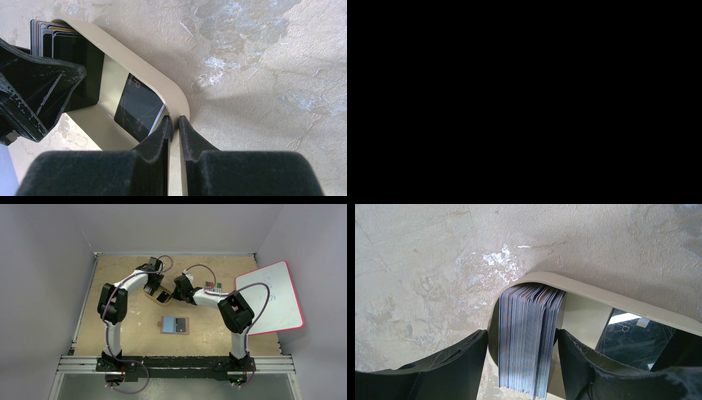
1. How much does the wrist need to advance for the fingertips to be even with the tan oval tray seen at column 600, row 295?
18 millimeters
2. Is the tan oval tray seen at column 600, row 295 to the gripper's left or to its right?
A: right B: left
A
